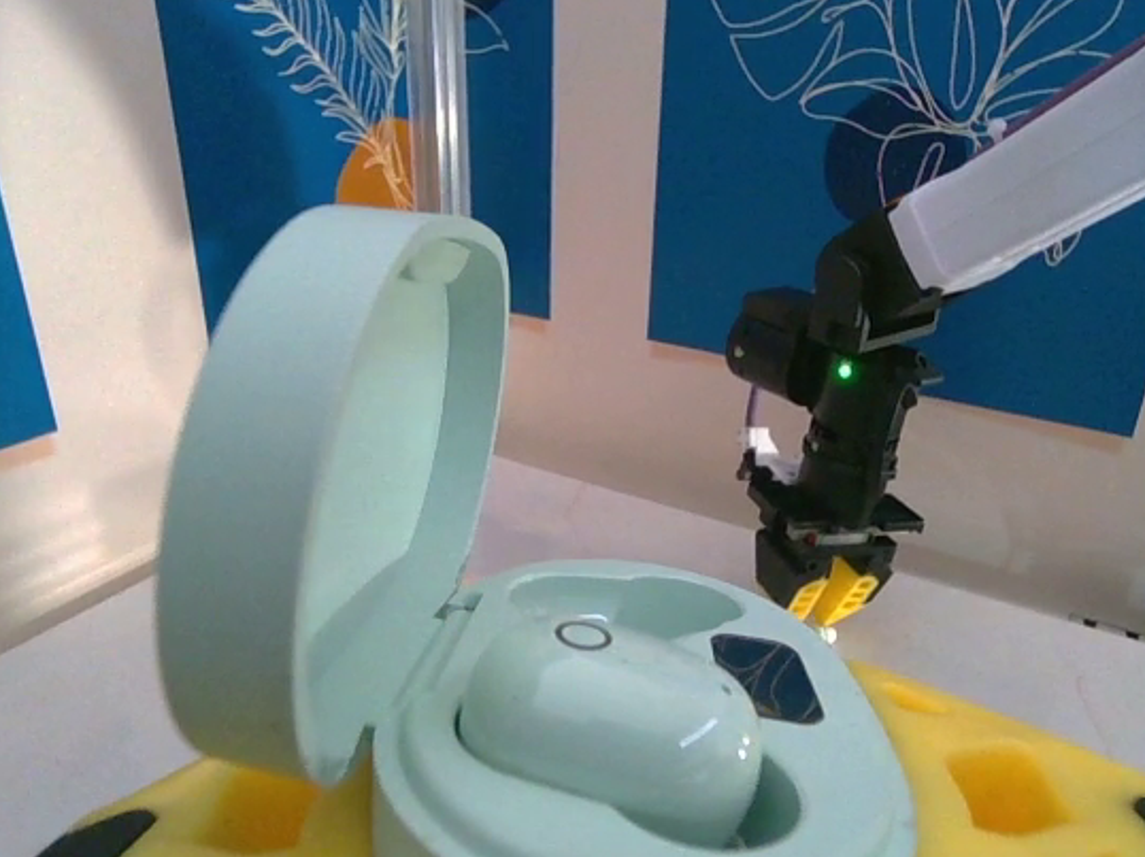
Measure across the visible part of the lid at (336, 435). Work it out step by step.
Actual size ≈ 5.2 cm
Endpoints: (264, 766), (386, 211)
Size in the image = sqrt((386 - 264)^2 + (766 - 211)^2) = 568 px
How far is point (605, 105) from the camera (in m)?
0.756
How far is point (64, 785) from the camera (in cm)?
45.2
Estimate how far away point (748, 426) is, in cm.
62.8
